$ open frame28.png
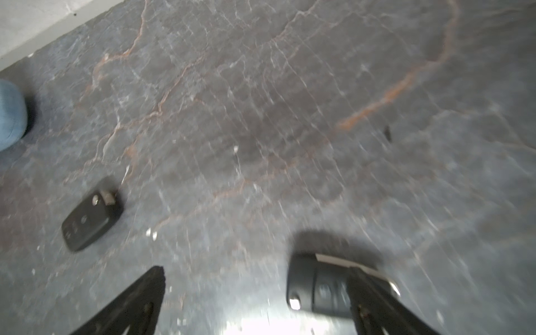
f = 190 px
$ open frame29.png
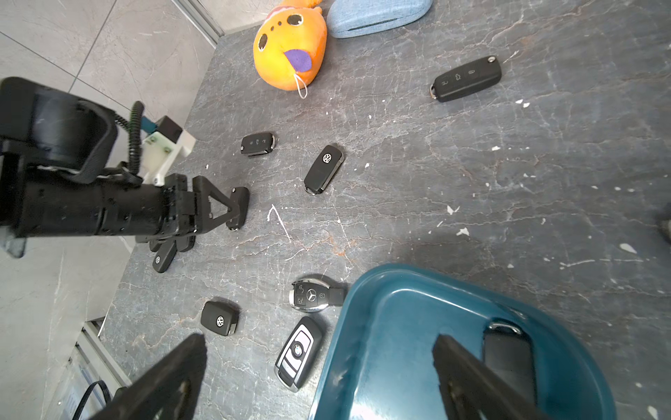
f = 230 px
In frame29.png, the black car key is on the right.
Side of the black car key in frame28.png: left.
